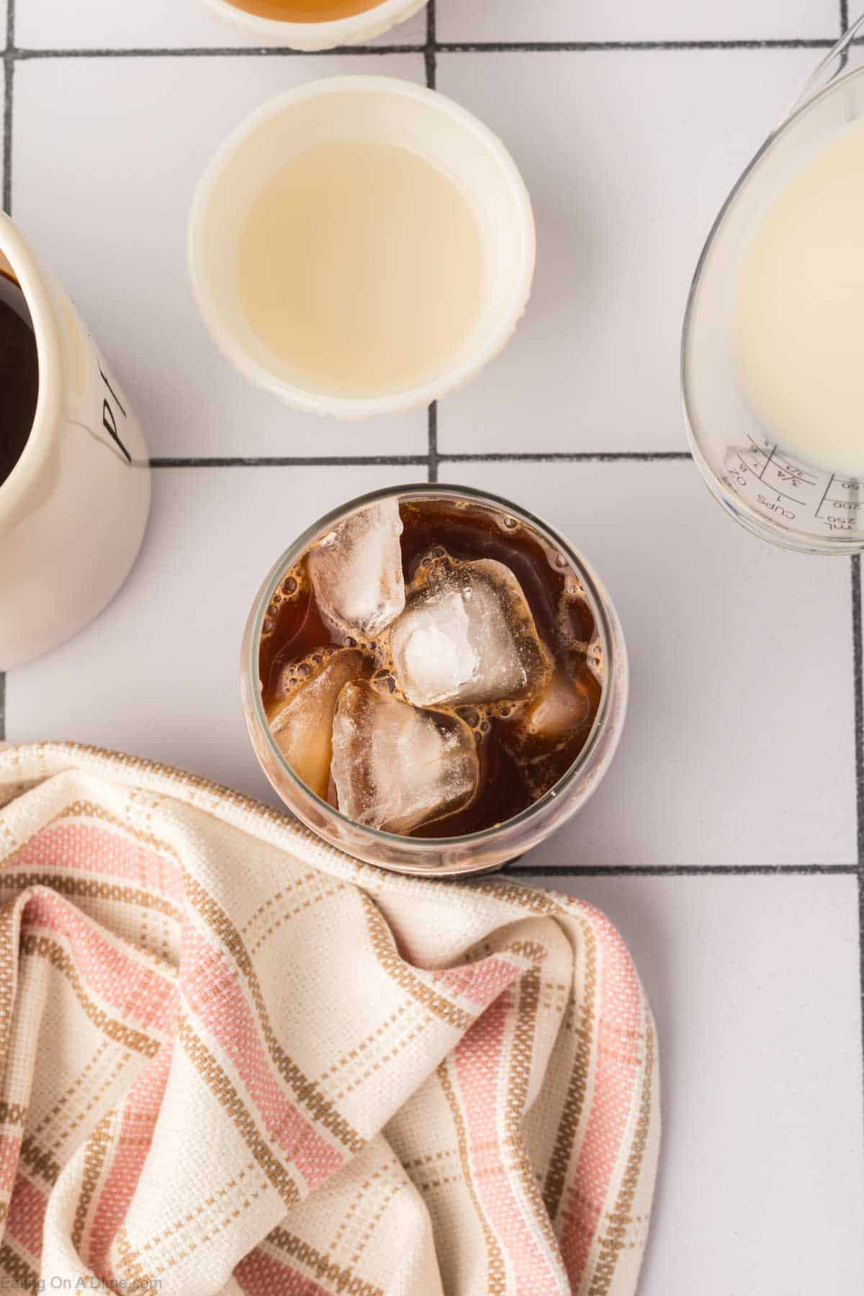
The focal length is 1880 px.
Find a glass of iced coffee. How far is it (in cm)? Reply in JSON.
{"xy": [432, 680], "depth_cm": 40.9}
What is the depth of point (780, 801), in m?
0.469
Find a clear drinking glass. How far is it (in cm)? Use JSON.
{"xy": [477, 842], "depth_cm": 39.4}
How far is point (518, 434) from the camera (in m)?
0.469
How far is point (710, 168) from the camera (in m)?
0.474
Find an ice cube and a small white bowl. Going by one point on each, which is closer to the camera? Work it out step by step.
Ice cube: at (466, 636), depth: about 40.6 cm
Small white bowl: at (376, 123), depth: about 45.8 cm
Comparison: 40.6 < 45.8
Answer: ice cube
